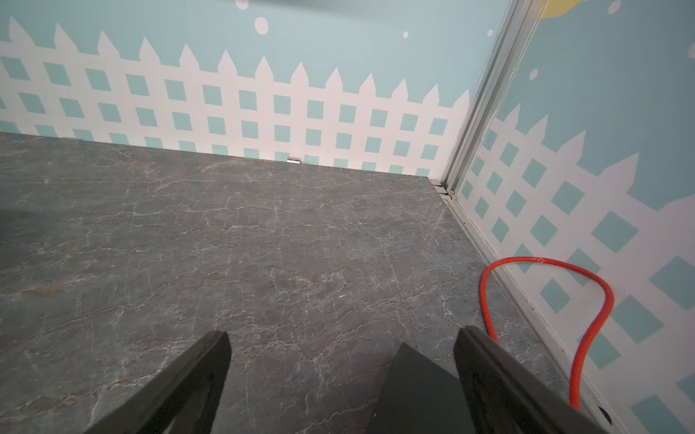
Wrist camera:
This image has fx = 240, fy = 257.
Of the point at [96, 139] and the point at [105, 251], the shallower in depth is the point at [105, 251].
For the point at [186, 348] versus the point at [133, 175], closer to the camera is the point at [186, 348].
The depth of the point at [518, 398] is 6.4 centimeters.
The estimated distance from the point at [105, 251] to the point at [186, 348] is 14.9 centimeters.
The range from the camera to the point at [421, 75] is 42.8 centimeters.
